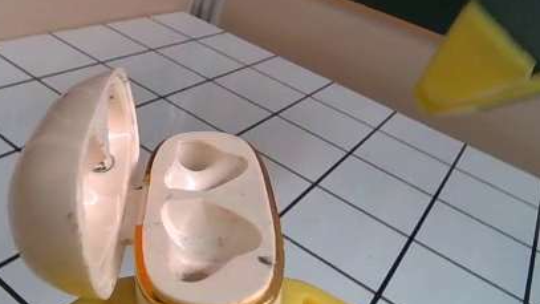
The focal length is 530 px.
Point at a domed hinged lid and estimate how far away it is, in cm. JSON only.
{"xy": [72, 185], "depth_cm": 7.0}
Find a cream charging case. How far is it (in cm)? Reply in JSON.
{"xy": [202, 226], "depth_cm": 8.5}
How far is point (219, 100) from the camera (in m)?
0.639
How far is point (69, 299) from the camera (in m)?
0.329
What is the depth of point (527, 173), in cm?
66.8
